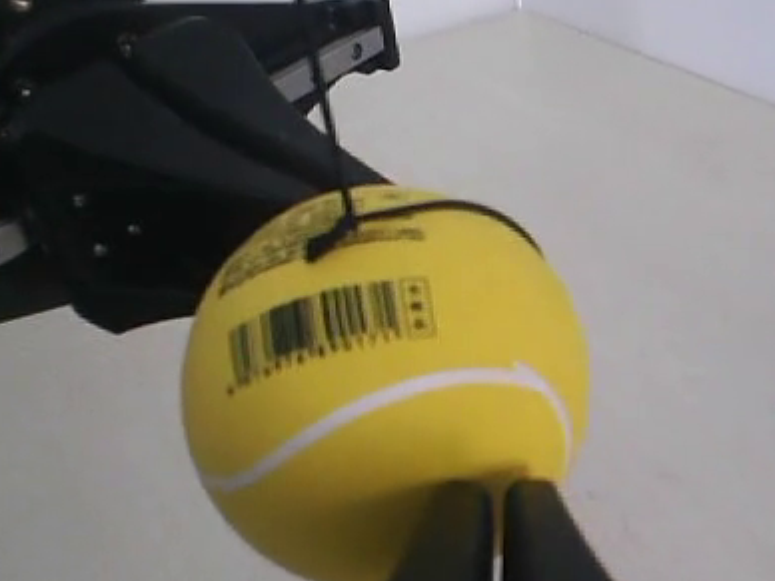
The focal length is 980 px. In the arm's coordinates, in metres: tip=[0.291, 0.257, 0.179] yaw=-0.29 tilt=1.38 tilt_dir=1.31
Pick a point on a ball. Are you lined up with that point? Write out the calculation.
Ball: at (384, 384)
Spot straight below the gripper: (502, 549)
Error right in the picture ≈ -0.010 m
Error up in the picture ≈ 0.001 m
Picture right, in the arm's axes = (cos(yaw), sin(yaw)) = (cos(-0.29), sin(-0.29)) = (0.958, -0.286)
Picture up, in the arm's axes = (-sin(yaw), cos(yaw)) = (0.286, 0.958)
Move = error right * picture right + error up * picture up = -0.010 * (0.958, -0.286) + 0.001 * (0.286, 0.958) = (-0.009, 0.004) m
New position = tip + move = (0.291, 0.257) + (-0.009, 0.004) = (0.282, 0.261) m
Distance to move = sqrt((-0.009)^2 + 0.004^2) = 0.010 m
Lined up (within 0.02 m)? 0.010 < 0.02, so yes
